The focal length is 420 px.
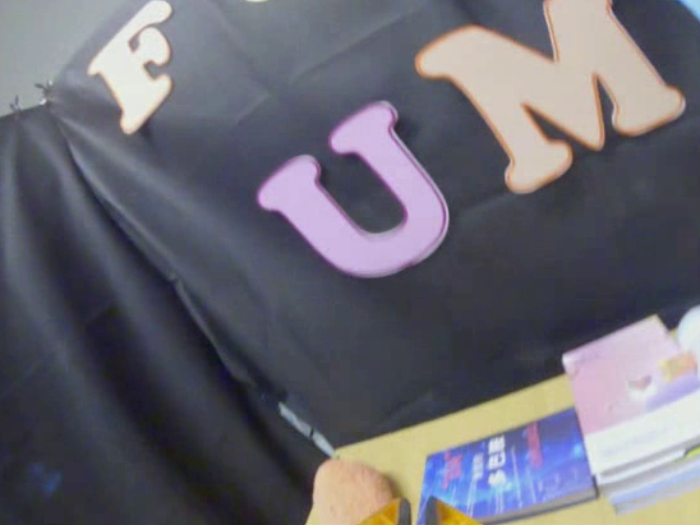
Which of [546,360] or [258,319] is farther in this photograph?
[258,319]

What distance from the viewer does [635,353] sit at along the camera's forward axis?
44.5 centimetres

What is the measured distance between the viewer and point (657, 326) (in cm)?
46.4

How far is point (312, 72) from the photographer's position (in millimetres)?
641

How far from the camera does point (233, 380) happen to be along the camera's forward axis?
0.879m

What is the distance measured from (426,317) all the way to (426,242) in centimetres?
16.6

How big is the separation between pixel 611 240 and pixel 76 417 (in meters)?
0.991

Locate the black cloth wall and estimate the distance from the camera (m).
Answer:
[105,381], 0.674 m

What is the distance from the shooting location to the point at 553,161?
0.583m

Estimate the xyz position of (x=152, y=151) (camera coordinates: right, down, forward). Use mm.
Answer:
(-426, -291, 805)

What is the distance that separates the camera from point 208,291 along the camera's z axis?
882 millimetres

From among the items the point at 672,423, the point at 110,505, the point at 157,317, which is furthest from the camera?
the point at 157,317

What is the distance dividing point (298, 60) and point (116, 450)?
0.826 meters

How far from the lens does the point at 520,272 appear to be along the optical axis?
672 millimetres

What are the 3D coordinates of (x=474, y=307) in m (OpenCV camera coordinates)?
(0.222, 0.089, 0.723)

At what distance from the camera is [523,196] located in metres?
0.624

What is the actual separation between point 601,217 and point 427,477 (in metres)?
0.549

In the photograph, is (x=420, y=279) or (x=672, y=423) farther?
(x=420, y=279)
